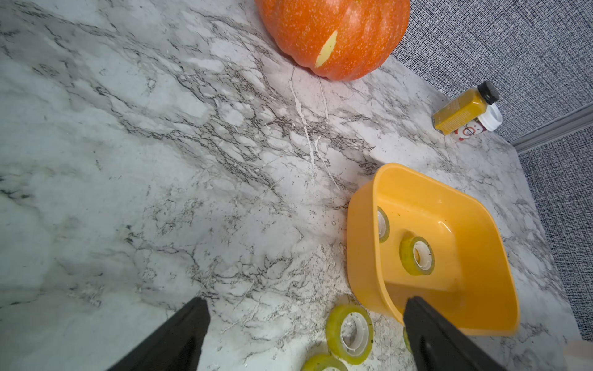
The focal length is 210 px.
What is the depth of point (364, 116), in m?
0.35
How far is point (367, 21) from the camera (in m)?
0.24
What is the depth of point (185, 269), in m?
0.17
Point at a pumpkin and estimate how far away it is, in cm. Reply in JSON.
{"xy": [340, 37], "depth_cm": 24.3}
